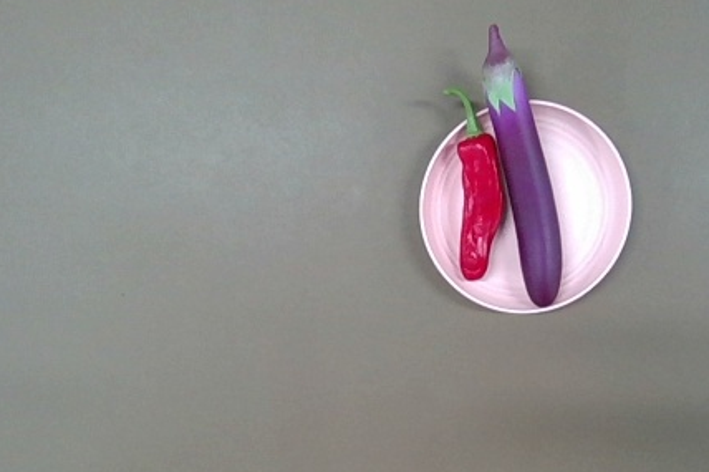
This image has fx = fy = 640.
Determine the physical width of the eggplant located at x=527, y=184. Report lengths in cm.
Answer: 4
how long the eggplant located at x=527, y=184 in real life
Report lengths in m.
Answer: 0.26
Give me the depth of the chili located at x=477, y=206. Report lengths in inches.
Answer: 24
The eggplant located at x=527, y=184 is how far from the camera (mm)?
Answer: 577
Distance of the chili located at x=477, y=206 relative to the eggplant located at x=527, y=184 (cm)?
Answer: 5
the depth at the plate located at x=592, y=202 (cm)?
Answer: 62
